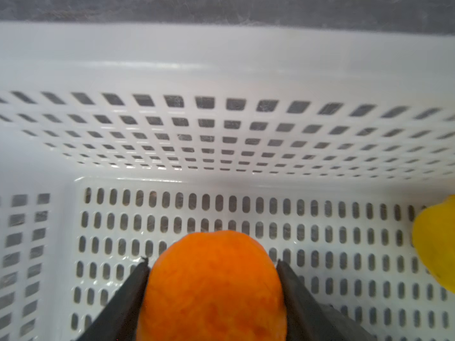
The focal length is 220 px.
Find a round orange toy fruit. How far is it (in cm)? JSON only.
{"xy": [212, 306], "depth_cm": 6.8}
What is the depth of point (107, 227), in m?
0.153
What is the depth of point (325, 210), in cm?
15.4
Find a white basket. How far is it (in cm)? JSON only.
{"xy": [89, 141], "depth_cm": 10.7}
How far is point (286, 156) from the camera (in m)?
0.112
